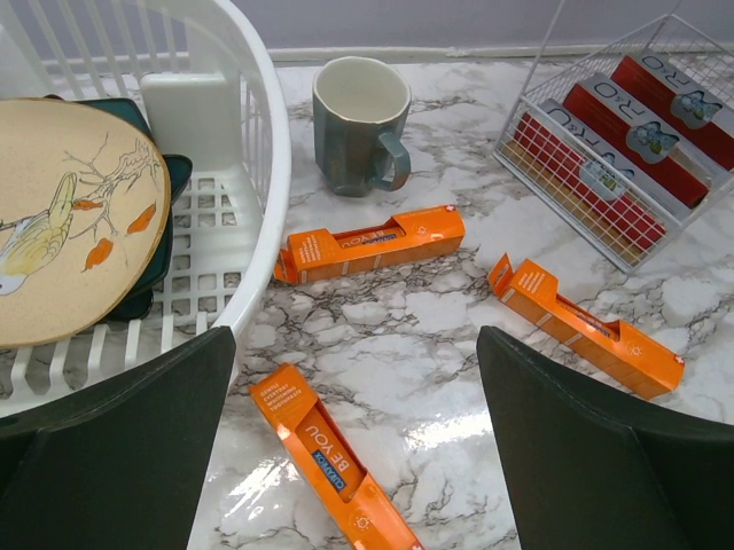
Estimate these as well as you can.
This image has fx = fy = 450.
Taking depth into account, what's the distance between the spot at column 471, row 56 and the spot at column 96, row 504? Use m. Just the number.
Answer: 0.658
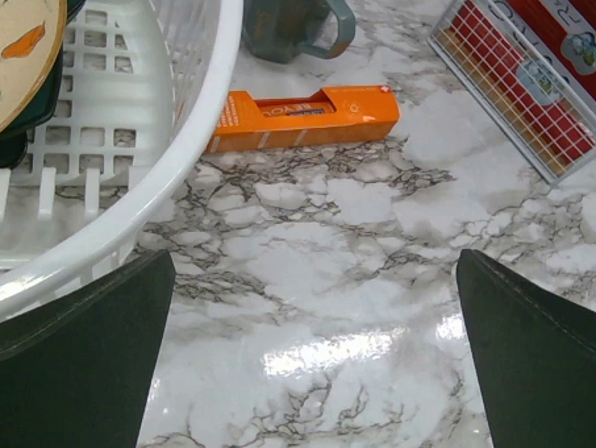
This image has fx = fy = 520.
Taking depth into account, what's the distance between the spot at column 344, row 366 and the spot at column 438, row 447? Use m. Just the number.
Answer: 0.086
